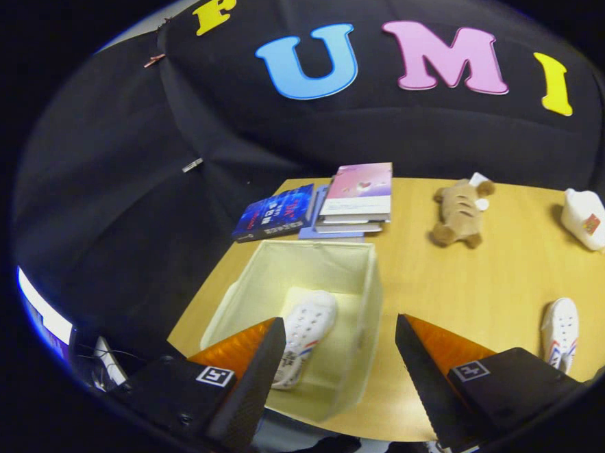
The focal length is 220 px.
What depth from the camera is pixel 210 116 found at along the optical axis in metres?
0.829

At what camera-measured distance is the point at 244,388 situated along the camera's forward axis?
0.065 m

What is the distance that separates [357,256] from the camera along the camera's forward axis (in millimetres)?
310

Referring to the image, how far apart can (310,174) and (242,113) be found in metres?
0.416

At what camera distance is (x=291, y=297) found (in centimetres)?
43.8

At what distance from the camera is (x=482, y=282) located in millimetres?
317

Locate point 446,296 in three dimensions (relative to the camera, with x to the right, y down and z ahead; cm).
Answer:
(25.8, 15.0, 33.2)

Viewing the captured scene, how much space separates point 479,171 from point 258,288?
2.597 ft

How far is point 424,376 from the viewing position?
0.073 meters

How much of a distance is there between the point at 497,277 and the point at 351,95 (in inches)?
27.67

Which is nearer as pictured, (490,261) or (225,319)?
(225,319)

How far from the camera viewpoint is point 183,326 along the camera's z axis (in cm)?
46.7

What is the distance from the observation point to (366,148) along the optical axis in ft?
2.364

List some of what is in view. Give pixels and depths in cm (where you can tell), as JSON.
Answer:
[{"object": "wooden table", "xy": [499, 277], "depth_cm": 30.5}, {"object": "brown plush toy", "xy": [460, 212], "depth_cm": 40.2}, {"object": "dark blue book", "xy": [275, 212], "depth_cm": 64.8}, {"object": "storage box", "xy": [369, 304]}]

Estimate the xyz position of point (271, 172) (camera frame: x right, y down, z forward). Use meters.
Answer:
(-0.144, -0.277, 0.975)

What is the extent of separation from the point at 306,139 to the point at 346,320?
2.326ft

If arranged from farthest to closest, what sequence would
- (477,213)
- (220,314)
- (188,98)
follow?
(188,98) → (477,213) → (220,314)

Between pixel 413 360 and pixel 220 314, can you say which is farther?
pixel 220 314
